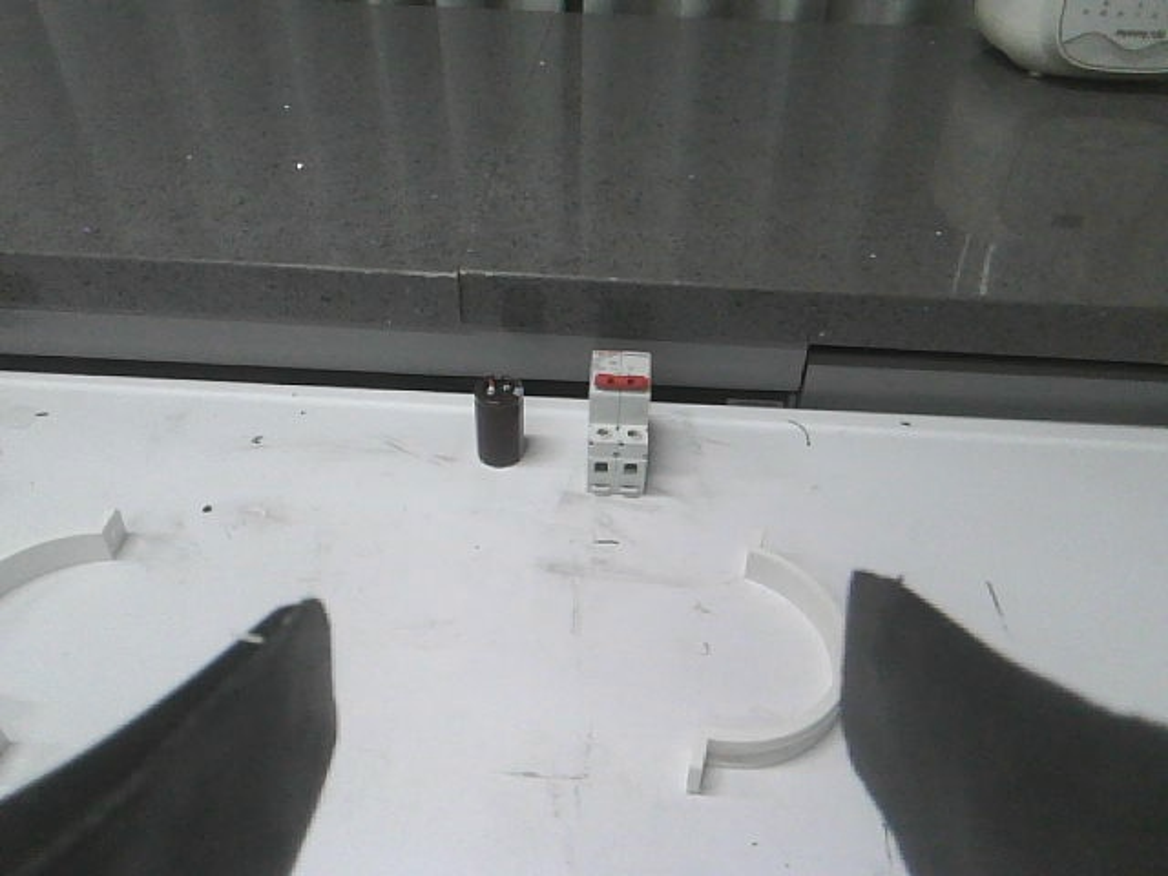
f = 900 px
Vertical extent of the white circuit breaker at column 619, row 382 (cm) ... 7
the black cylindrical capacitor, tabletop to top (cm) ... 5
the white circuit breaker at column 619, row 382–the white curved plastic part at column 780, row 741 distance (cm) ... 21
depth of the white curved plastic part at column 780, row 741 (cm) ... 40
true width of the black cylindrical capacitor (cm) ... 3
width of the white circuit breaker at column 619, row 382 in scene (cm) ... 3
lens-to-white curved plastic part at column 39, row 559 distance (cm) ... 47
